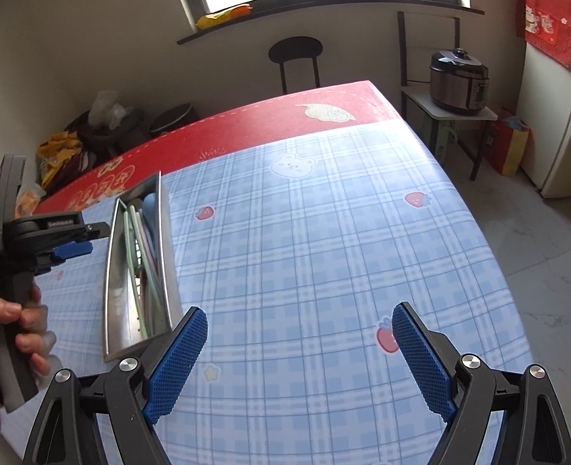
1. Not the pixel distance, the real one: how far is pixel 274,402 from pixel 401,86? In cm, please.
Just about 145 cm.
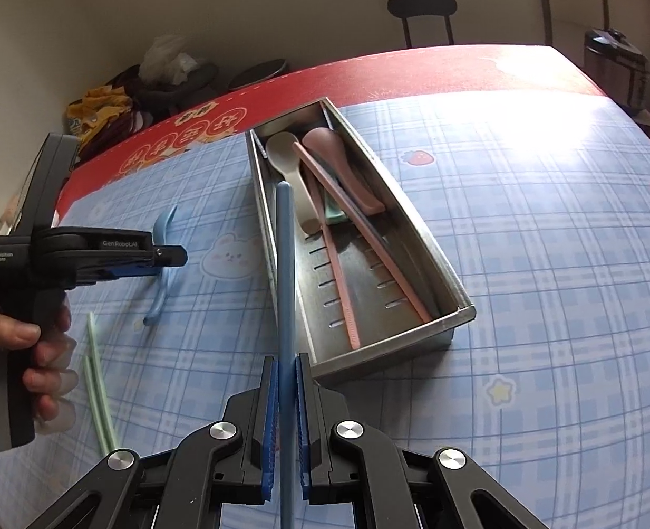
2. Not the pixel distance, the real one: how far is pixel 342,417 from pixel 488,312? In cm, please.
Just about 13 cm.
